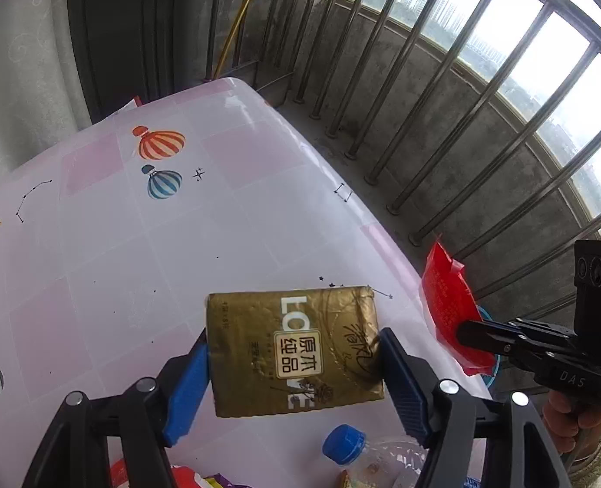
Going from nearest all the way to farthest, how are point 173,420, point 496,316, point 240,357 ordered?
point 173,420
point 240,357
point 496,316

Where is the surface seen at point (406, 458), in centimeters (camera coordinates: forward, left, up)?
(18.7, -11.0, -21.1)

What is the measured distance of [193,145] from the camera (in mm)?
306

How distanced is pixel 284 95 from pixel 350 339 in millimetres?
1229

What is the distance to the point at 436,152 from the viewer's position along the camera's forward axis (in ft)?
2.573

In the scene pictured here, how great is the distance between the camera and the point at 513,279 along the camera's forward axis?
0.697 meters

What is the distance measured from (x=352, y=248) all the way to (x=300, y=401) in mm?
205

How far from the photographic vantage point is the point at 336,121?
1.064 meters

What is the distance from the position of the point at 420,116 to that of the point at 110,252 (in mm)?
944

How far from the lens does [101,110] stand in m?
0.511

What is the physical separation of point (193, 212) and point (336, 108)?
1.017 m

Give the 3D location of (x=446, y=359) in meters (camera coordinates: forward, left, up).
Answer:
(0.248, -0.167, -0.127)

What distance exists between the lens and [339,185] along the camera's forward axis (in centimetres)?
33.1

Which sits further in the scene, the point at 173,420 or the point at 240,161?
the point at 240,161

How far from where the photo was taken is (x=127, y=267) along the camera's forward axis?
217 millimetres

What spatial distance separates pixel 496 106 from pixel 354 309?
838 millimetres

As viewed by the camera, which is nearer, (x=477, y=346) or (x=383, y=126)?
(x=477, y=346)

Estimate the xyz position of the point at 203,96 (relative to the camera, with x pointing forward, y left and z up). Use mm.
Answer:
(362, 152, 240)

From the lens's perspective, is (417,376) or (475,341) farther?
(475,341)

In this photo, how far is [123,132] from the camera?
29.6 centimetres

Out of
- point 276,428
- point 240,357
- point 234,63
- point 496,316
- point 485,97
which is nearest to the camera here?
point 240,357

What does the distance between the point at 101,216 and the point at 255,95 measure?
0.302m

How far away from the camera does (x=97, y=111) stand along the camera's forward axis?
501mm
